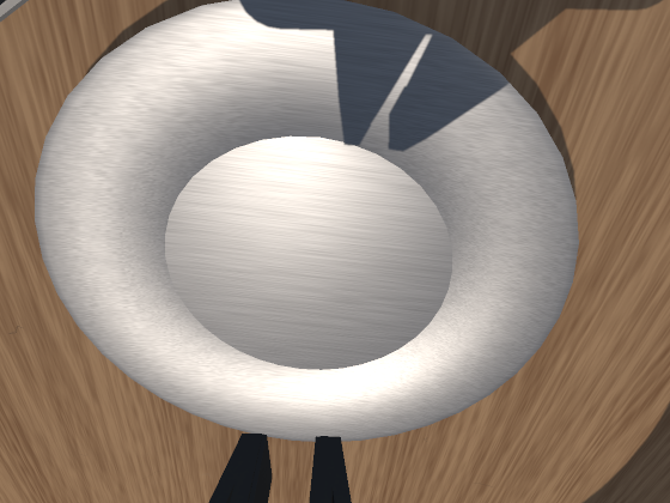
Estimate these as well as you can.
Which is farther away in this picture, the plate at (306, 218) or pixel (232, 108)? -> It's the plate at (306, 218).
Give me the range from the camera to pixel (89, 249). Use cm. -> Somewhere near 19.8 centimeters.
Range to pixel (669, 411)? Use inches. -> Around 10.1 inches.
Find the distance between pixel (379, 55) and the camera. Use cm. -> Roughly 14.6 centimeters from the viewpoint.
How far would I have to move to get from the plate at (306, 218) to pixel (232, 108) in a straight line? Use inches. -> Looks like 2.1 inches.
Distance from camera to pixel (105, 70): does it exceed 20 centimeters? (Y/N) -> N
